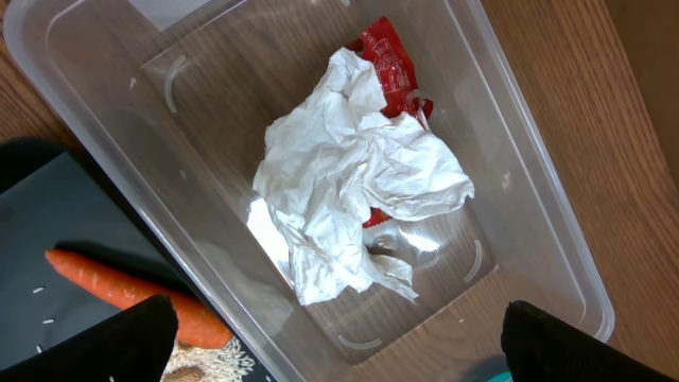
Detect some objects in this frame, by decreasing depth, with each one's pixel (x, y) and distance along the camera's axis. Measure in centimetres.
white rice pile: [230, 363], 27.0 cm
orange carrot: [198, 327], 23.7 cm
clear plastic bin: [175, 100], 23.5 cm
dark gray tray: [48, 201], 22.7 cm
crumpled white tissue: [335, 157], 22.1 cm
red plastic wrapper: [379, 44], 21.6 cm

